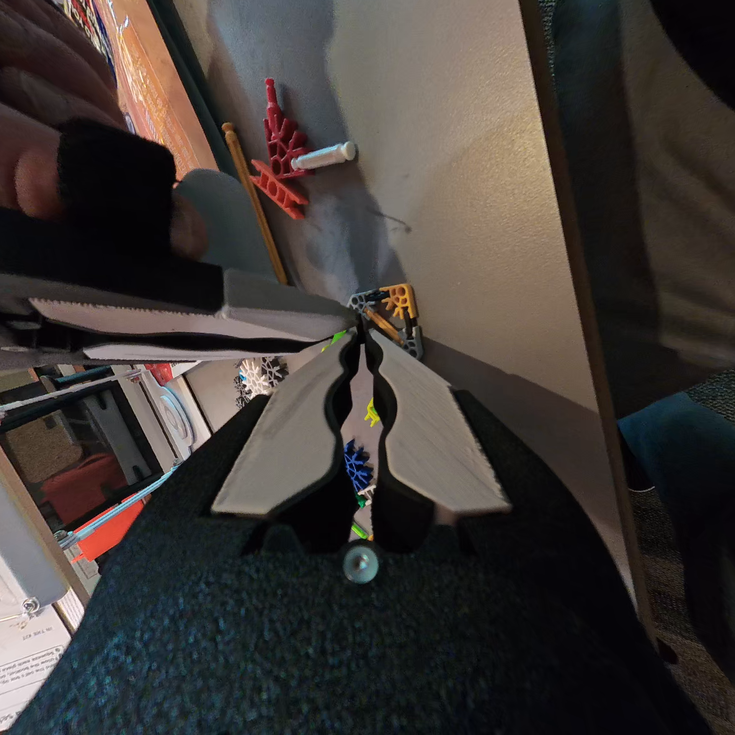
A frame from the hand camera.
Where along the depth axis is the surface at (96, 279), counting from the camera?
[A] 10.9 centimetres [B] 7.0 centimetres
[B] 7.0 centimetres
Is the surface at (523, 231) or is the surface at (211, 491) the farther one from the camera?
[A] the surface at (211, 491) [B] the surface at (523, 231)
[B] the surface at (523, 231)
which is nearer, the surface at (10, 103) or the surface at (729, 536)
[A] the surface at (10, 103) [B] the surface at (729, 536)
[A] the surface at (10, 103)
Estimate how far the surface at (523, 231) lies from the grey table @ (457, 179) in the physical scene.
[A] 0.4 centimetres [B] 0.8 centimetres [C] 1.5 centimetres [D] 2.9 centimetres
[D] 2.9 centimetres
